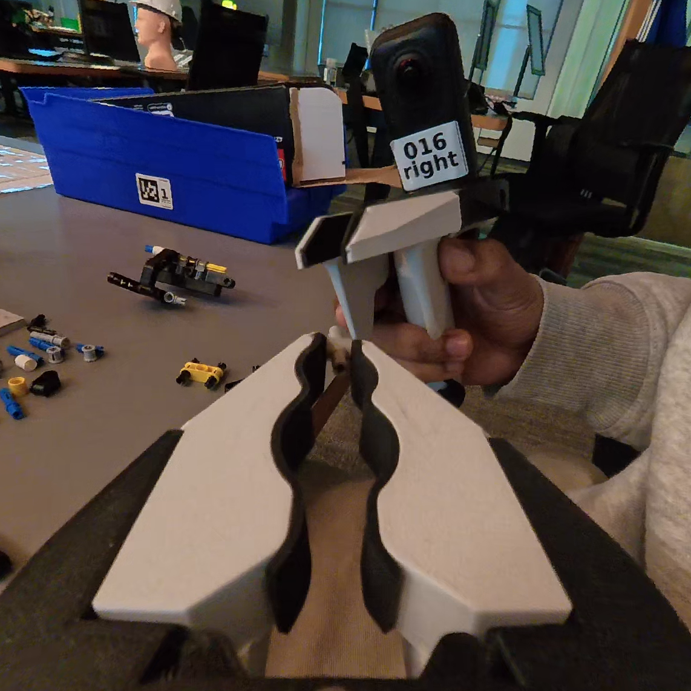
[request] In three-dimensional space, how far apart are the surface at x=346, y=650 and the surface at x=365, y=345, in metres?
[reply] 0.110
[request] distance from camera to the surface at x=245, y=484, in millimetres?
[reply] 81
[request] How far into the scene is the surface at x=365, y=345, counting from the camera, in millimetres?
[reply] 126
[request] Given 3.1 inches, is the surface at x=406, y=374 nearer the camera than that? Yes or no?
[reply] No
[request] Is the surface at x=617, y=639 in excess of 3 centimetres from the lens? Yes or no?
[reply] Yes
